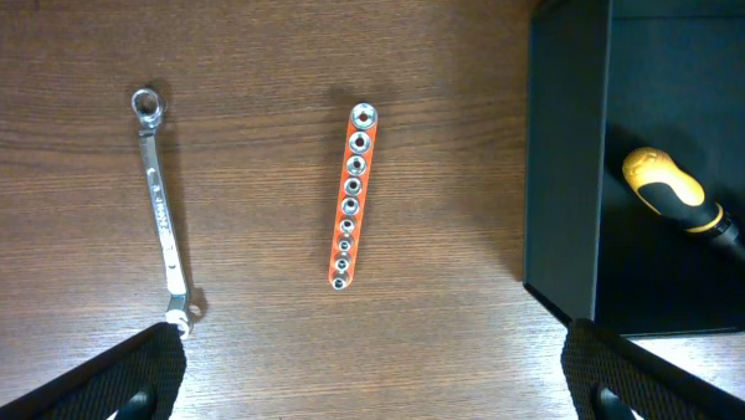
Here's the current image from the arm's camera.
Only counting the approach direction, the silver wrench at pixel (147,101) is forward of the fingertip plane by 191 millimetres.
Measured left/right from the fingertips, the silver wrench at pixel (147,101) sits 149 millimetres left.
